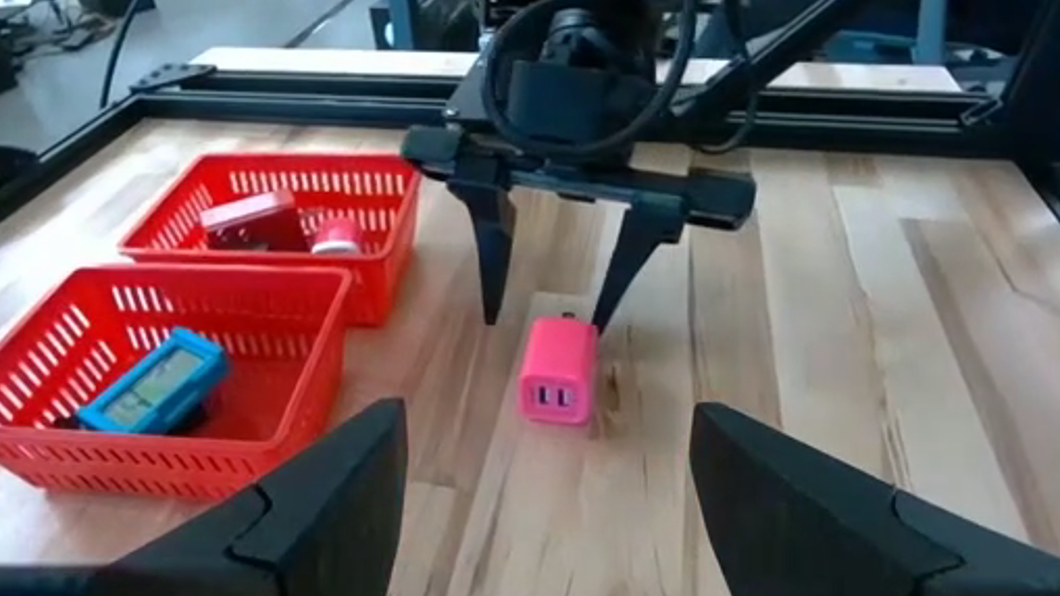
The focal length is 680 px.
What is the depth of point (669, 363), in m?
0.35
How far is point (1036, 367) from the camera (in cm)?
33.3
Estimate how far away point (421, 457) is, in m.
0.32
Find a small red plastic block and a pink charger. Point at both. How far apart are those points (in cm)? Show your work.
Small red plastic block: at (250, 224), depth ~ 39.4 cm
Pink charger: at (559, 349), depth ~ 31.9 cm
Offset in the image plane ~ 18.6 cm
Depth offset = 39.4 - 31.9 = 7.5 cm
Distance = sqrt(offset in the image plane**2 + depth offset**2) = sqrt(18.6**2 + 7.5**2) = 20.1 cm
